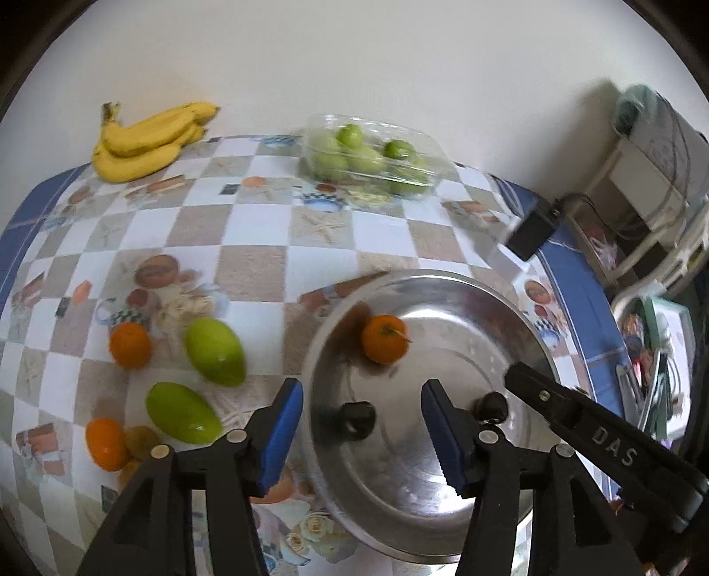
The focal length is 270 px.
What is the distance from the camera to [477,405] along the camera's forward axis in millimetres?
207

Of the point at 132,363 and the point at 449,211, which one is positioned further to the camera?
the point at 449,211

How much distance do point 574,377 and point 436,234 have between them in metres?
0.253

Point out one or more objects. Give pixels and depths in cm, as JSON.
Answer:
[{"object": "steel bowl", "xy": [443, 277], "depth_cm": 23.2}]

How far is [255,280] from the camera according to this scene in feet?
0.742

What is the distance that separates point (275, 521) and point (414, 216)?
34.0 centimetres

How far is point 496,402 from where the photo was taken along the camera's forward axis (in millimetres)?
194

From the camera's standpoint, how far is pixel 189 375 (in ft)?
0.574

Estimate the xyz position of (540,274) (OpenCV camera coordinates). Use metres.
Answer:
(0.264, -0.054, 0.331)

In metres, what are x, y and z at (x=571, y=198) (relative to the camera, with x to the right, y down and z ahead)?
(0.231, -0.123, 0.210)

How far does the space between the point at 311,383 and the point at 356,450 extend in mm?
62

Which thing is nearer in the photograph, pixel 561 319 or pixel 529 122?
pixel 561 319

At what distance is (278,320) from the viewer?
0.701 feet

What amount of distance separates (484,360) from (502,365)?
0.93 inches

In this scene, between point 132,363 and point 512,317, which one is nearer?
point 132,363

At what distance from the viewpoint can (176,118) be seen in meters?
0.247

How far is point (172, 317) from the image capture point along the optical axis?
0.192 meters

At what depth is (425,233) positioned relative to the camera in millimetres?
307
